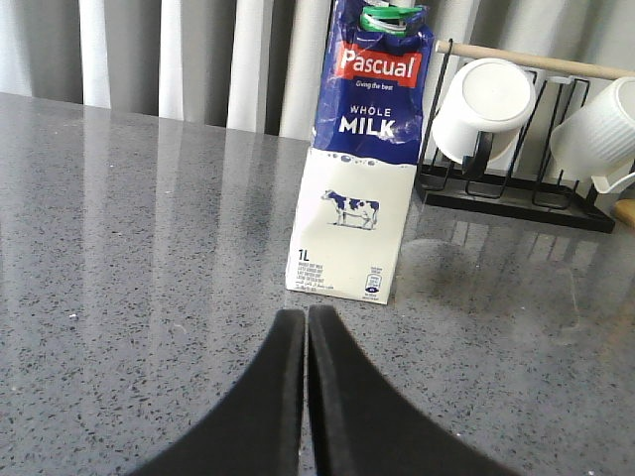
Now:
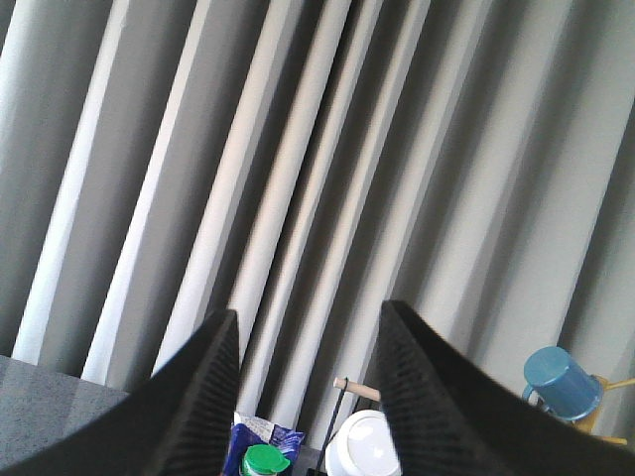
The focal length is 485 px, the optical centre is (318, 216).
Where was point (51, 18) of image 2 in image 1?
out of view
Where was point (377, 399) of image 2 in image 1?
[487, 54]
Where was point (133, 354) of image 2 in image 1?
[205, 84]
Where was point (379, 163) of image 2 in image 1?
out of view
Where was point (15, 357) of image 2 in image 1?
[88, 103]
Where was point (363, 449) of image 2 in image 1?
[482, 96]
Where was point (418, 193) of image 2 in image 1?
out of view
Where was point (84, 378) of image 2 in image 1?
[163, 115]
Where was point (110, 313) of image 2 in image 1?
[169, 37]
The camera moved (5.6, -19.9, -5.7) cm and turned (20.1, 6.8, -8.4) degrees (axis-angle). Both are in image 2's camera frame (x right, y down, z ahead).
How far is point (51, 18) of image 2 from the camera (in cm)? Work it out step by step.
Match in image 1: out of view, so can't triangulate
Depth ≈ 78.3 cm
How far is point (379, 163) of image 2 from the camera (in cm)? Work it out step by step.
Match in image 1: out of view, so can't triangulate
Depth ≈ 83.6 cm
